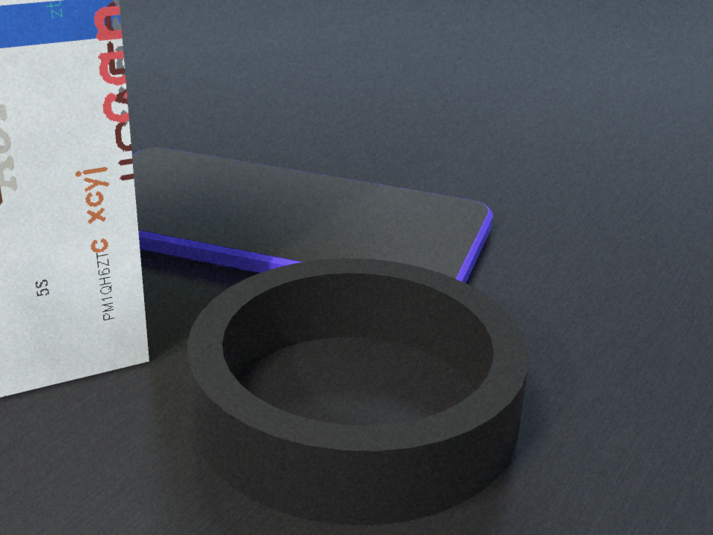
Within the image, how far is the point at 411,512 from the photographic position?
0.249 metres

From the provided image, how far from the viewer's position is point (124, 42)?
1.939ft

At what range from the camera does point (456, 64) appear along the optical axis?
1.893 feet

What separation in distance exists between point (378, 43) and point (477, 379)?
356mm

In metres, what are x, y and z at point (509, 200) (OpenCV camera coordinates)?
(0.065, -0.028, 0.417)

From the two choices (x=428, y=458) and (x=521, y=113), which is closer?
(x=428, y=458)

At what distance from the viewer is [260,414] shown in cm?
24.7

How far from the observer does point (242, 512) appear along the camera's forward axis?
25.0cm

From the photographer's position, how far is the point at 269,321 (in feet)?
1.004

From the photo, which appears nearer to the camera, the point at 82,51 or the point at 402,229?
the point at 82,51

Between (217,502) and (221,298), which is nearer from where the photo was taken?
(217,502)

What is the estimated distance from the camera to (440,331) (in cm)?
30.9

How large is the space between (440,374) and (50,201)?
12.6 cm

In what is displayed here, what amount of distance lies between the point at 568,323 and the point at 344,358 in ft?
0.261

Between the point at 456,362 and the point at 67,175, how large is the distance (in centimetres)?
12.9

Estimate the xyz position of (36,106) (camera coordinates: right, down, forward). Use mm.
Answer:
(-82, -41, 253)

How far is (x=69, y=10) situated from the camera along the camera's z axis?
246 millimetres

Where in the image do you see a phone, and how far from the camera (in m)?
[296, 216], 0.379 m
